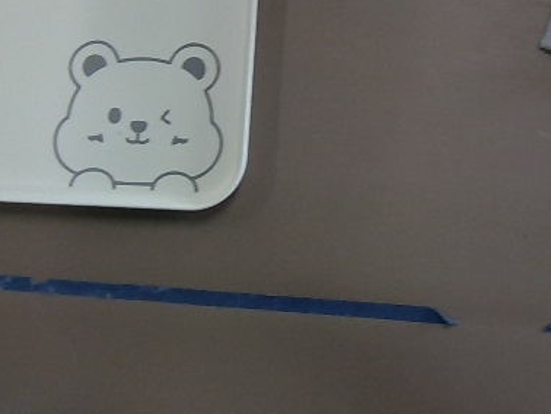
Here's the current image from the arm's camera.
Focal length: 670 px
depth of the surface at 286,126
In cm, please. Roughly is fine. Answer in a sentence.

The z-distance from the camera to the surface at 286,126 is 44 centimeters.

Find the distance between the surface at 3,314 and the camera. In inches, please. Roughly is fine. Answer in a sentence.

From the lens, the surface at 3,314 is about 18 inches away.

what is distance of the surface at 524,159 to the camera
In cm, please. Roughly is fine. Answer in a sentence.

In camera coordinates, the surface at 524,159 has a depth of 42 centimeters.

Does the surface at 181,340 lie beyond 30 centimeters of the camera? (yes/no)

yes

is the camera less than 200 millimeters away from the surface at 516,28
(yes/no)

no

